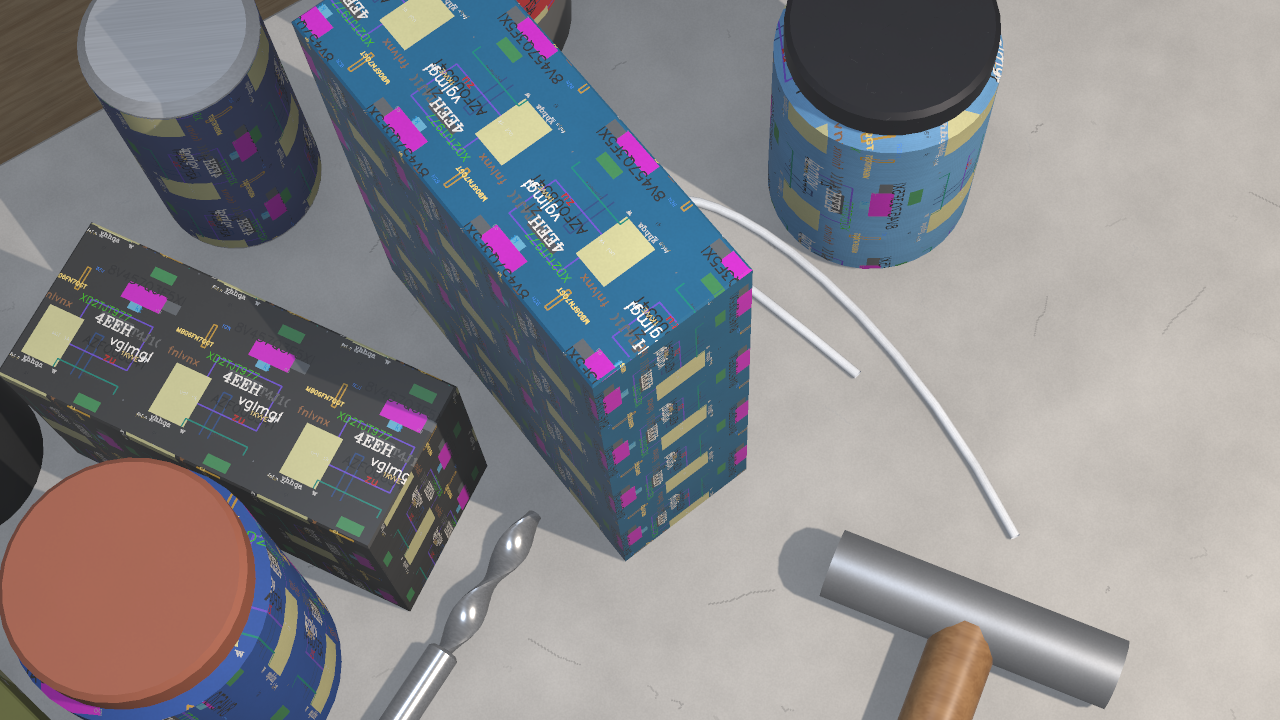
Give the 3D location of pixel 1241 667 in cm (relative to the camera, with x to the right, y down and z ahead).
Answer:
(22.2, 11.4, 72.1)

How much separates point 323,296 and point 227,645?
8.75 inches

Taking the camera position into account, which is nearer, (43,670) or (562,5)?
(43,670)

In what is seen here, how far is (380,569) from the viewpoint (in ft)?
2.237

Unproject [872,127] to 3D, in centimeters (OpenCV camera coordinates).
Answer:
(8.0, -8.0, 67.1)

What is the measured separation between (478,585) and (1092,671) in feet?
0.744

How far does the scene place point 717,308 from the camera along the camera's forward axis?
1.894 feet

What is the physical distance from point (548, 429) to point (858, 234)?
14.7 centimetres

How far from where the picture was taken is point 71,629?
593mm

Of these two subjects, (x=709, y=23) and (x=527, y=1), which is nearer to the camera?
(x=527, y=1)

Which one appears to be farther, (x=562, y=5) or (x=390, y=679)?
(x=562, y=5)

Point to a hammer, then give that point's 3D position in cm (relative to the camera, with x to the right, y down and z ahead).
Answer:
(970, 631), at (11.9, 9.8, 70.4)

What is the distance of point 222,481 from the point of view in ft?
2.192

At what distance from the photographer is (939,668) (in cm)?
70.1

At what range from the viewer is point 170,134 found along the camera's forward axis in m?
0.698

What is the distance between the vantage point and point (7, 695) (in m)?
0.706

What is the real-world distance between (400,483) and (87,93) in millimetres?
729

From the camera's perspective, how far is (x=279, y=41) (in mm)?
831
